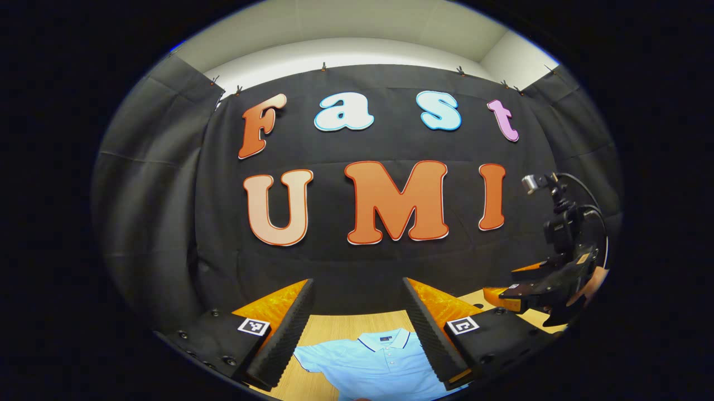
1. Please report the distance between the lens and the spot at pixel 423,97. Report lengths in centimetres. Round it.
65
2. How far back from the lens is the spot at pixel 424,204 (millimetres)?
618
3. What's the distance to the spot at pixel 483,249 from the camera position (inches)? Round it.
24
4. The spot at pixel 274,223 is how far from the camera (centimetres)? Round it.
66
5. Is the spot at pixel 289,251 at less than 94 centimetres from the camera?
yes
